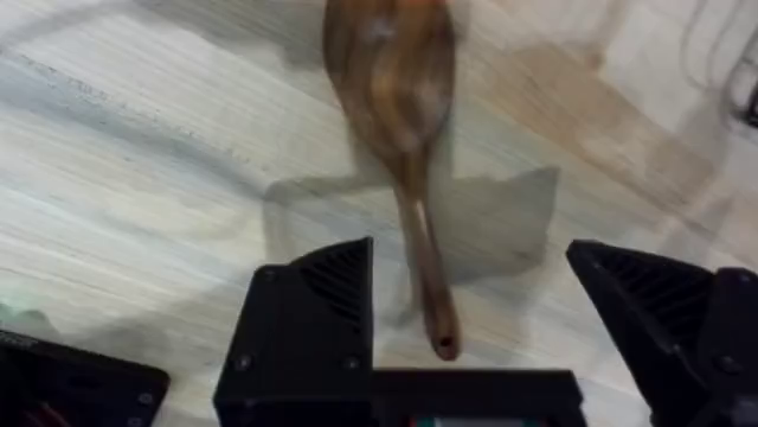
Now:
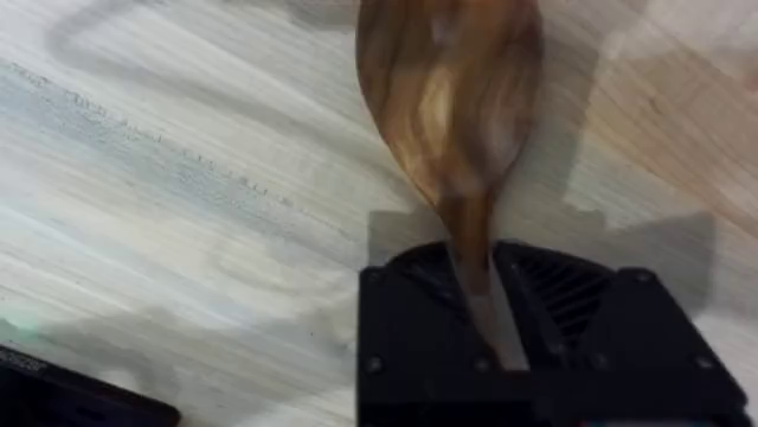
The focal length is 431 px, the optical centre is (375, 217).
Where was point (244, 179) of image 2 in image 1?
[230, 151]
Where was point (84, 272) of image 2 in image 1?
[80, 244]
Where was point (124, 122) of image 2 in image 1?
[124, 105]
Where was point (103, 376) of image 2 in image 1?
[93, 347]
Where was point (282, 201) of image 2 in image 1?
[261, 167]
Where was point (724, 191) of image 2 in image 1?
[583, 143]
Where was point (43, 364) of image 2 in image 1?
[34, 341]
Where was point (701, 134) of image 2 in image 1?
[564, 102]
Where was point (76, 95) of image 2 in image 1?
[80, 82]
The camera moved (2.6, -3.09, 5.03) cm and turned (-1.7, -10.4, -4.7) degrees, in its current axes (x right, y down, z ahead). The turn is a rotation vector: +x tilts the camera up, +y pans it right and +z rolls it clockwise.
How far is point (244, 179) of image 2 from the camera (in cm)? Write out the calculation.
In image 1: (230, 151)
Lens distortion: small
With the camera's turn undone = (230, 151) rotated by (1.7, 10.4, 4.7) degrees = (318, 133)
Disparity in x = 318 - 244 = 74 px
Pixels from centre = 318 - 375 = -57 px
Depth = (focal length · move right - pixels from centre · move ahead) / disparity = (431 · 2.6 - (-57) · 5.03) / 74 = (1120.6 - (-286.71)) / 74 = 1407.31 / 74 = 19.0 cm
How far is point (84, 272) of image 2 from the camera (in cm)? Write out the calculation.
In image 1: (80, 244)
Lens distortion: small
With the camera's turn undone = (80, 244) rotated by (1.7, 10.4, 4.7) degrees = (183, 210)
Disparity in x = 183 - 84 = 99 px
Pixels from centre = 183 - 375 = -192 px
Depth = (focal length · move right - pixels from centre · move ahead) / disparity = (431 · 2.6 - (-192) · 5.03) / 99 = (1120.6 - (-965.76)) / 99 = 2086.36 / 99 = 21.1 cm
